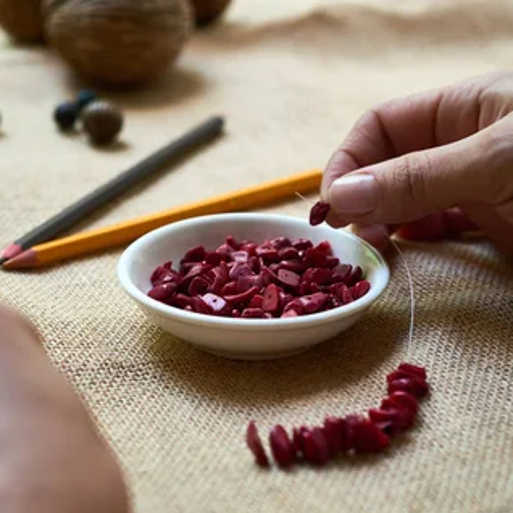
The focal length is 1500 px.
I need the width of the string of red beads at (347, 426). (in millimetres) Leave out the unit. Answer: 12
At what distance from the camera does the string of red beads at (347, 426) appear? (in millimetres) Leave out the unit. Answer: 459
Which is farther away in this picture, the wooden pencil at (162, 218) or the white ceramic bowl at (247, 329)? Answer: wooden pencil
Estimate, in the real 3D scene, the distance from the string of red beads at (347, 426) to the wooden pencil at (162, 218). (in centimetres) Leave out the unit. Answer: 16.5
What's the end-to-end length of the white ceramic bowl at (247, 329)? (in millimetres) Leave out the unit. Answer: 88
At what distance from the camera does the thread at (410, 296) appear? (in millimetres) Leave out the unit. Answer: 542
